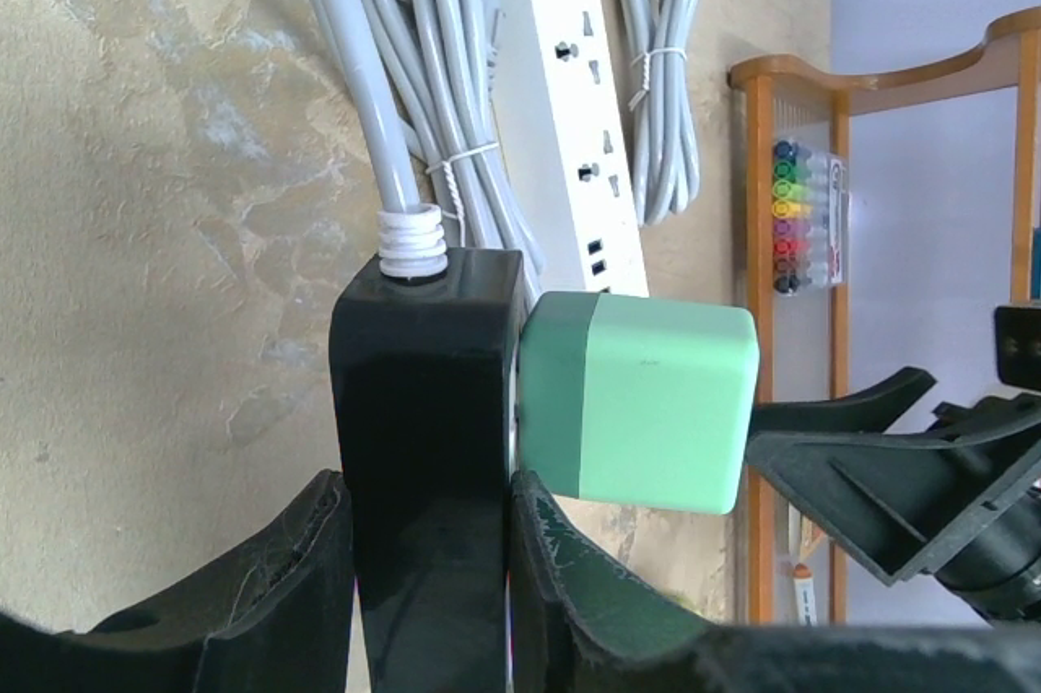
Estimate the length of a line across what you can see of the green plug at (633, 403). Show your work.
Physical span ≈ 4.3 cm
Edges: (623, 504), (645, 298)
Apparent span = √((645 − 623)² + (504 − 298)²) = 207 px
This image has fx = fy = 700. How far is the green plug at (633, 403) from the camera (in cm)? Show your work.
Depth = focal length × physical span ÷ apparent span = 700 × 4.3 ÷ 207 = 14.5 cm
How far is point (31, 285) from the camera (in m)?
0.178
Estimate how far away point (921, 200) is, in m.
0.610
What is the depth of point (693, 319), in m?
0.140
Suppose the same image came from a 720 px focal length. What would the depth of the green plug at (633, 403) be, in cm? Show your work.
Depth = focal length × physical span ÷ apparent span = 720 × 4.3 ÷ 207 = 15.0 cm
